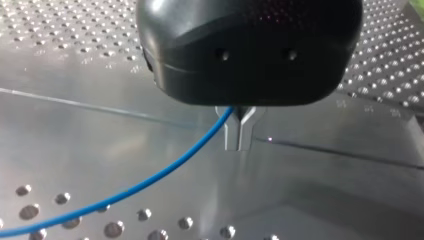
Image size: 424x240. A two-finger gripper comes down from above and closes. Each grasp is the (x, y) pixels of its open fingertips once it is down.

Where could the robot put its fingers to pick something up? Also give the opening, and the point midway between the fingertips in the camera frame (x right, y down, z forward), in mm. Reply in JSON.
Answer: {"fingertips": [[178, 138], [217, 183]], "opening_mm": 38, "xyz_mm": [-10, 16, 162]}

